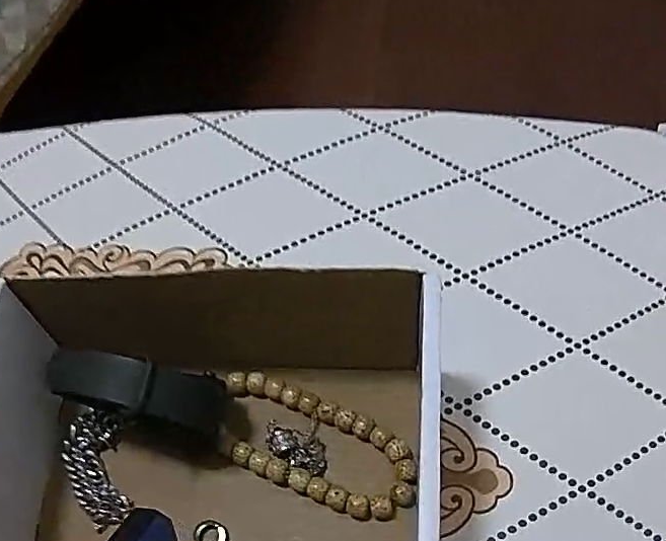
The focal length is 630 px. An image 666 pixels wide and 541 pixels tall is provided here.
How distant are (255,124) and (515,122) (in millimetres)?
157

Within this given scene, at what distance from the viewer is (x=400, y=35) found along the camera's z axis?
1179 millimetres

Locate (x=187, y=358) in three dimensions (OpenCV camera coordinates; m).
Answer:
(-0.066, 0.038, 0.272)

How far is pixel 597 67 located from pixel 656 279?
96.1 cm

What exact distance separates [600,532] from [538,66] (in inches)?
41.06

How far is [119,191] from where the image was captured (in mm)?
359

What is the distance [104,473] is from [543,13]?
126.5 cm

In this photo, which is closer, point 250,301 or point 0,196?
point 250,301

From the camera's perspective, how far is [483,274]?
0.971 feet

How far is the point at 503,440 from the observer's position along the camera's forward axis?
0.247 meters

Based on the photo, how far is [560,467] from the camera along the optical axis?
23.6 cm

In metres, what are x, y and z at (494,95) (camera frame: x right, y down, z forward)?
(0.275, -0.314, 1.050)

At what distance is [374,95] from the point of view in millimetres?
1073

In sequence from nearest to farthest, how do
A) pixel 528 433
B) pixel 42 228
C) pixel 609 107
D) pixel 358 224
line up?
pixel 528 433
pixel 358 224
pixel 42 228
pixel 609 107

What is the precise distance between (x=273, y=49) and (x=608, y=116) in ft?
2.135

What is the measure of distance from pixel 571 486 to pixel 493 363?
0.065 metres

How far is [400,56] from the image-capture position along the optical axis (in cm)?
113.7

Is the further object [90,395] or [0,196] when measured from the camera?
[0,196]

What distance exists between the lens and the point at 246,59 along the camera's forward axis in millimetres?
1178

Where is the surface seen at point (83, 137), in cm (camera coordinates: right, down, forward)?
(-17.1, -9.2, 39.5)

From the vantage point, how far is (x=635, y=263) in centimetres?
29.0

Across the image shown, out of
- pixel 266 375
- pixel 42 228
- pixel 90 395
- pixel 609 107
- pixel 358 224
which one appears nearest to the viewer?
pixel 90 395

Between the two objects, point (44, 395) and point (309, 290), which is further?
point (44, 395)
